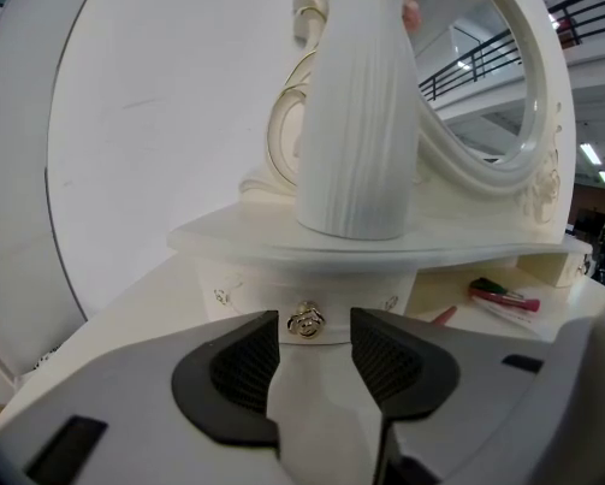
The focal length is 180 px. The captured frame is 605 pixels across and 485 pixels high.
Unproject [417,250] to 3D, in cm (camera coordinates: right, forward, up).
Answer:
(7.0, 9.8, -0.6)

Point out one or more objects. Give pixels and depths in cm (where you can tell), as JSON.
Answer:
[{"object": "white ribbed vase", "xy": [356, 102], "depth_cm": 8.4}, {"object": "shelf", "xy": [475, 241]}, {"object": "drawer", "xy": [241, 289], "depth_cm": 11.9}]

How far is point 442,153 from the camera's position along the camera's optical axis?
0.175 metres

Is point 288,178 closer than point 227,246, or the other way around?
point 227,246

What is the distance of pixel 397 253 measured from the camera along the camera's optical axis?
97mm

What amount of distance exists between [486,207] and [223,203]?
412 millimetres

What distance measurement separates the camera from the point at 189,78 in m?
0.186

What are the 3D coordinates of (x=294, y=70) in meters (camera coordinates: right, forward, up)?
(-0.015, 0.161, 0.201)

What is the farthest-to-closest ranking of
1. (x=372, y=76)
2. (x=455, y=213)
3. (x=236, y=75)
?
(x=455, y=213) > (x=236, y=75) > (x=372, y=76)

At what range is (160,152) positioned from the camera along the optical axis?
22.3cm

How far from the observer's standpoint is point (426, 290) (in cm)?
20.2

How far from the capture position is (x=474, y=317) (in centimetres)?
14.7

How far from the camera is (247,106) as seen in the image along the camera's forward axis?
0.661 feet

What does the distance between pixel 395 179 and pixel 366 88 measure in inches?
2.27

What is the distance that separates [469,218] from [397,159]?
237 millimetres

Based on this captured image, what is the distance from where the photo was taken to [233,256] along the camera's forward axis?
0.330ft

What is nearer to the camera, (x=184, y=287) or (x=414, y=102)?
(x=414, y=102)

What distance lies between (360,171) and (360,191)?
0.012 meters
